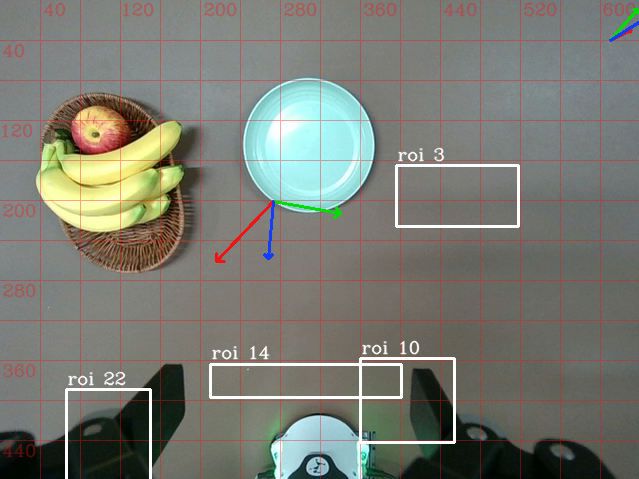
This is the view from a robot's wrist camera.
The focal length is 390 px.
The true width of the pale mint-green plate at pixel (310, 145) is 199 mm.
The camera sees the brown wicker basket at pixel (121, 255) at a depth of 644 mm.
